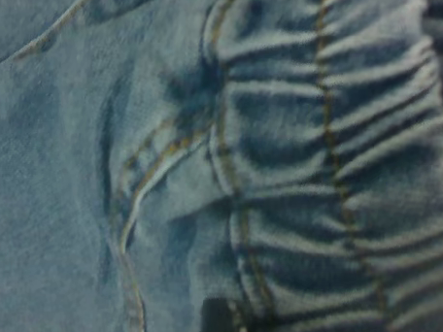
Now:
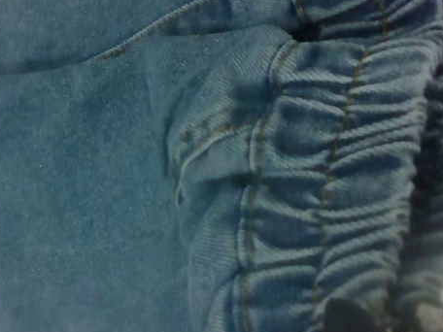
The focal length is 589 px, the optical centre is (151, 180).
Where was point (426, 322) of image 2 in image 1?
moved
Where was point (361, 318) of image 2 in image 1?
on the gripper
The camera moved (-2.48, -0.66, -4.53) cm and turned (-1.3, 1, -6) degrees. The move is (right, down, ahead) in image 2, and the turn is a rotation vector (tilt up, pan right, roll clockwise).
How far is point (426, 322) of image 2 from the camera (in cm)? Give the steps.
Same point in image 1: it moved, so can't triangulate
Estimated depth ≈ 11.6 cm
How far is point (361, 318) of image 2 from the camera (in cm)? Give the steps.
Same point in image 1: it moves with the camera, so can't triangulate
Estimated depth ≈ 11.2 cm
